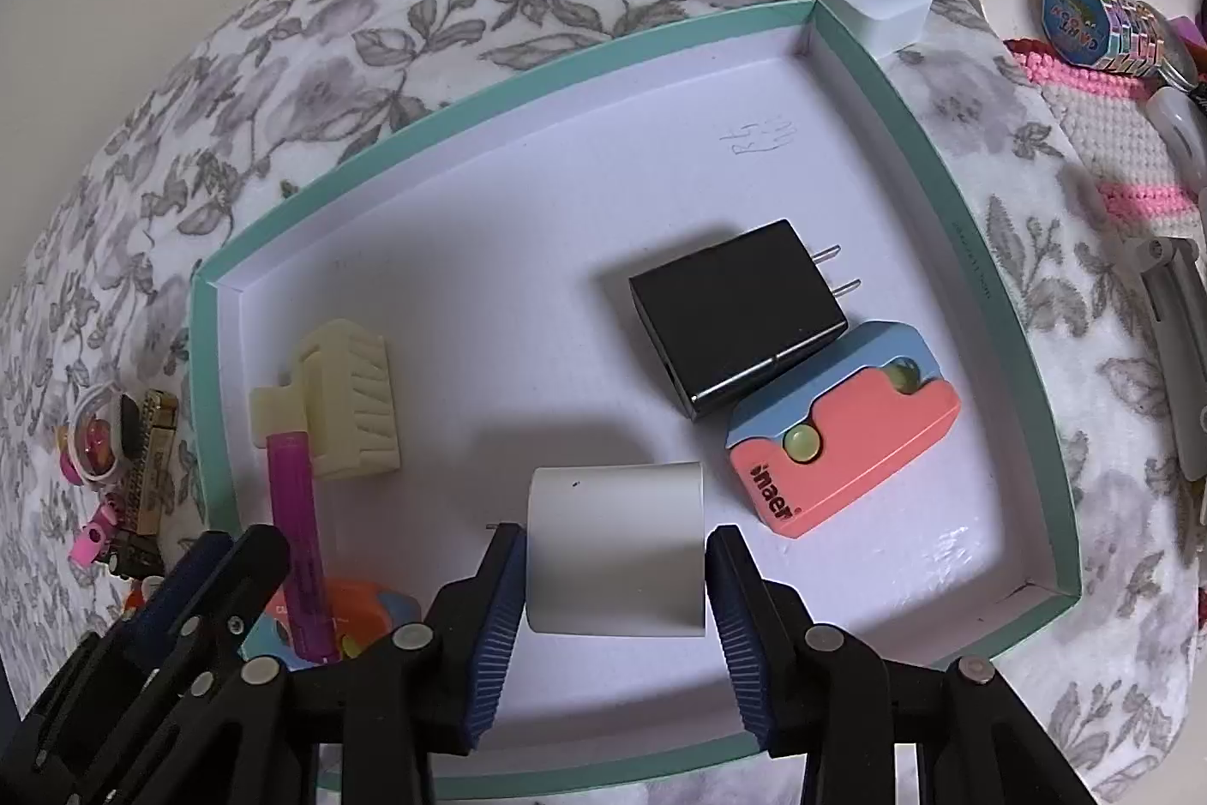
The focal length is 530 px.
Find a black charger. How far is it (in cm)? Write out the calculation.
Location: (735, 319)
Opposite edges: (707, 247), (772, 378)
Apparent size = √((772 − 707)² + (378 − 247)²) = 146 px
True size ≈ 4.0 cm
Depth = focal length × true size ÷ apparent size = 530 × 4.0 ÷ 146 = 14.5 cm
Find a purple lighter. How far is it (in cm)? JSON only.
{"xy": [298, 533], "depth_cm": 14.8}
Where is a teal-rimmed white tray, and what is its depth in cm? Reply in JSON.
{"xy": [945, 207], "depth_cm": 13.8}
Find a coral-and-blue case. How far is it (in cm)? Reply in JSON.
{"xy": [843, 456], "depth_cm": 13.4}
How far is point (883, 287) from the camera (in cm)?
15.8
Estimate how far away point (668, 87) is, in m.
0.180
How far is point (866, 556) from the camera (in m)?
0.149
